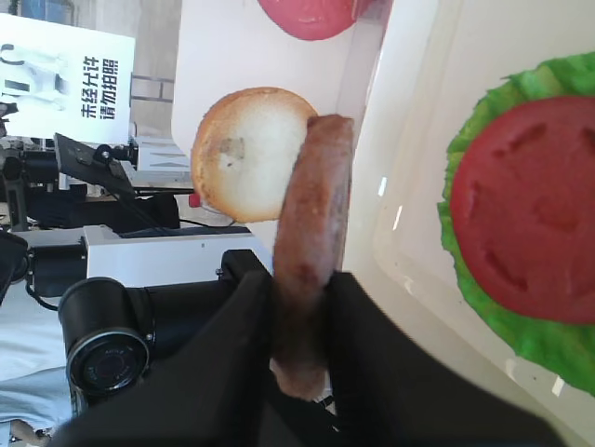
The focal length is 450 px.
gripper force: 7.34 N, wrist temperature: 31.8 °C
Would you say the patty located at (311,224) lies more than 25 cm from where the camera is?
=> nope
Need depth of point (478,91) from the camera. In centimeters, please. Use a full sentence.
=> Measured from the camera, point (478,91) is 22.3 cm away.
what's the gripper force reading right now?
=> 7.34 N
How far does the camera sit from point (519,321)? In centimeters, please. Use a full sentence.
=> The distance from the camera to point (519,321) is 18.1 cm.
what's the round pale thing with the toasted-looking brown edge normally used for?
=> making a burger or sandwich
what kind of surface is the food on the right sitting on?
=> it's sitting on a smooth, off-white tray or plate.
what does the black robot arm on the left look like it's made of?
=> metal or hard plastic
